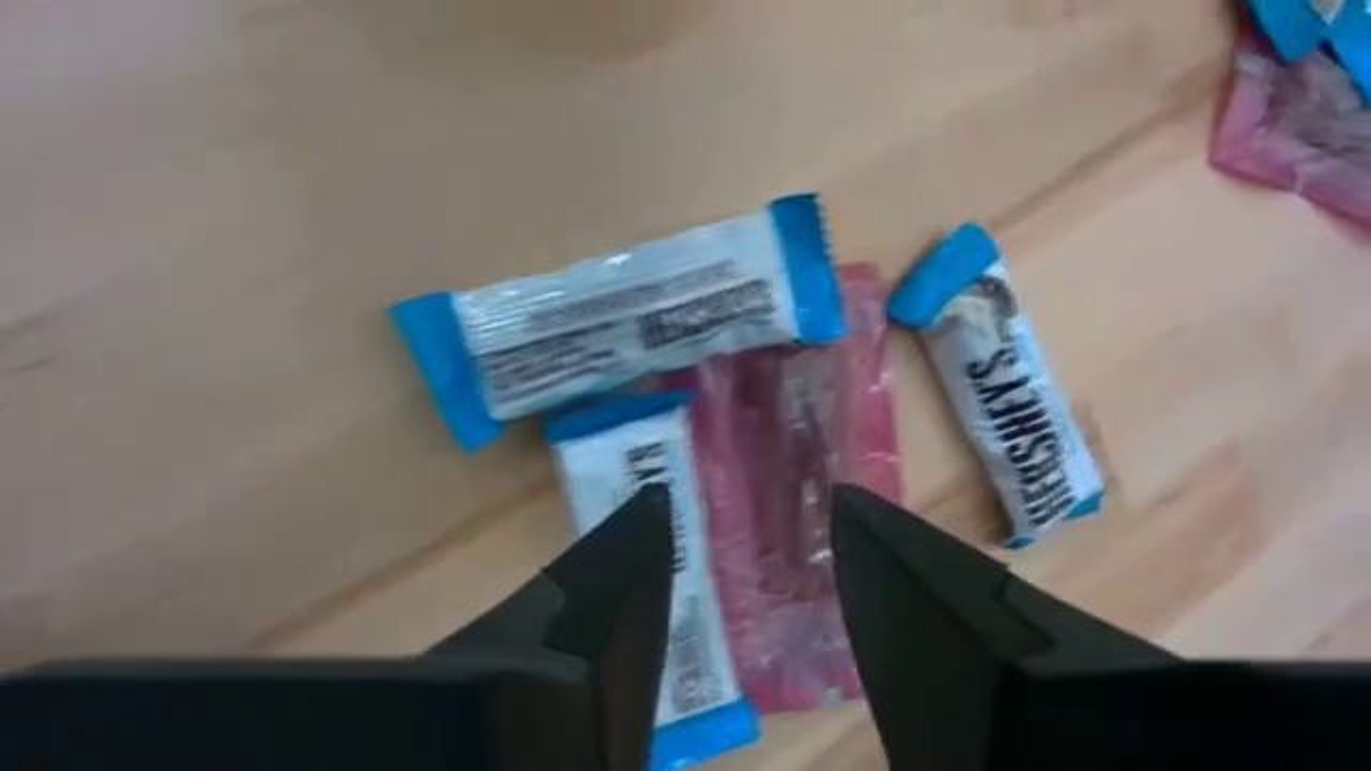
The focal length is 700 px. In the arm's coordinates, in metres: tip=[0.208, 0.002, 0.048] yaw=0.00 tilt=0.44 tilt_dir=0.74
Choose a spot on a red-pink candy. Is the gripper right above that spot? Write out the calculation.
Red-pink candy: at (797, 504)
Going straight down, the gripper lands at: (666, 466)
Offset right in the image ≈ 0.036 m
Offset up in the image ≈ -0.012 m
Image right, in the arm's axes = (cos(yaw), sin(yaw)) = (cos(0.00), sin(0.00)) = (1.000, 0.000)
Image up, in the arm's axes = (-sin(yaw), cos(yaw)) = (0.000, 1.000)
Move = offset right · image right + offset up · image up = 0.036 · (1.000, 0.000) + (-0.012) · (0.000, 1.000) = (0.036, -0.012) m
New position = tip + move = (0.208, 0.002) + (0.036, -0.012) = (0.244, -0.010) m
Distance to move = √(0.036² + (-0.012)²) = 0.038 m
Lined up (within 0.02 m)? 0.038 ≥ 0.02, so no
